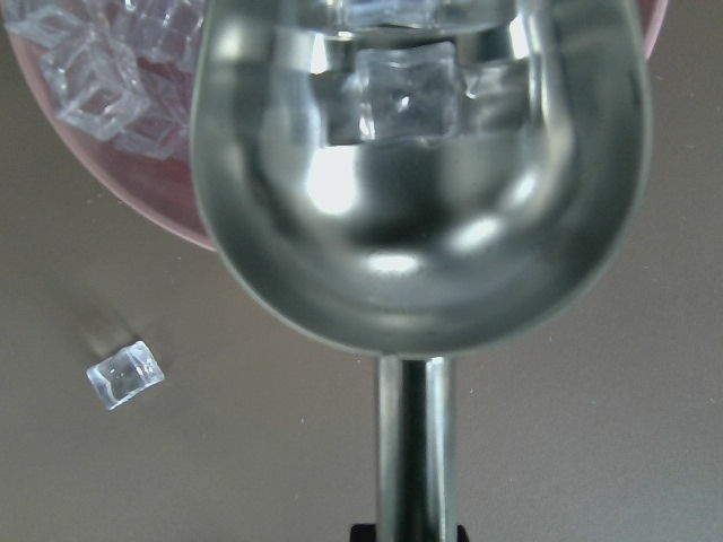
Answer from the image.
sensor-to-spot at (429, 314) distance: 124 mm
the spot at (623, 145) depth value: 197 mm
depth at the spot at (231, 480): 258 mm
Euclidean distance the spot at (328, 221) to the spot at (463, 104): 45 mm
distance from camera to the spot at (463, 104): 130 mm
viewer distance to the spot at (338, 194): 128 mm
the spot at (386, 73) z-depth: 127 mm
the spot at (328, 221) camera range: 127 mm
